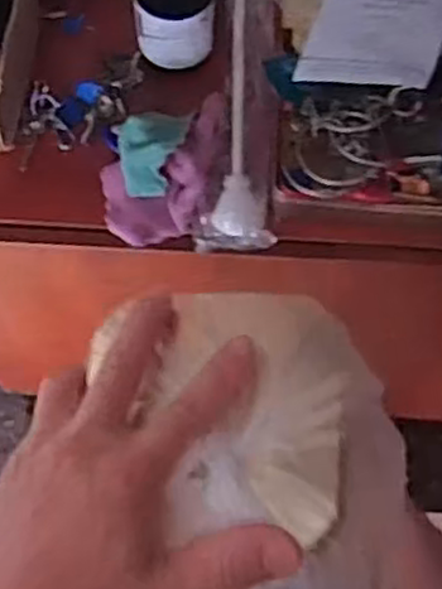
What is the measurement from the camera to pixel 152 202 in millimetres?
837

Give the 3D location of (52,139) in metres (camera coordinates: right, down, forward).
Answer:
(-0.171, -0.157, 0.865)

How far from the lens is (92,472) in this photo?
37.1cm

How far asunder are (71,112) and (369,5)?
0.318 m

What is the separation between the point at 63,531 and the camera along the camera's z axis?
0.364 m

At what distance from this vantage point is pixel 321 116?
2.625 ft

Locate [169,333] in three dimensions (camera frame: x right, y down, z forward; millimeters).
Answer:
(-26, 19, 442)

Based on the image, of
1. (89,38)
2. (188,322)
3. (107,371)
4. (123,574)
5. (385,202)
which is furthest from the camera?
(89,38)

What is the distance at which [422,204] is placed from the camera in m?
0.781

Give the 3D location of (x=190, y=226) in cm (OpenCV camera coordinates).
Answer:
(-2.9, -6.5, 82.4)

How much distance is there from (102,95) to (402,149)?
304mm

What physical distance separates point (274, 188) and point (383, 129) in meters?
0.115

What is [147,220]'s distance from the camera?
0.834 metres

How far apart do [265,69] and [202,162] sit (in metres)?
0.110

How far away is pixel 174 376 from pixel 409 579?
0.211 meters

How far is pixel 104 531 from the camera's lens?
1.186 feet

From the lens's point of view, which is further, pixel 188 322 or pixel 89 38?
pixel 89 38

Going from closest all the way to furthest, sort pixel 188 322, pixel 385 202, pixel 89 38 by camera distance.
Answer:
1. pixel 188 322
2. pixel 385 202
3. pixel 89 38

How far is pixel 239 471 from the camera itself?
15.45 inches

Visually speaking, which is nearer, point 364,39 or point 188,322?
point 188,322

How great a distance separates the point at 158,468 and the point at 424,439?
1107mm

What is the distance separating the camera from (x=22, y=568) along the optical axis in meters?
0.361

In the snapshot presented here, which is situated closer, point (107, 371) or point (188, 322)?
point (107, 371)
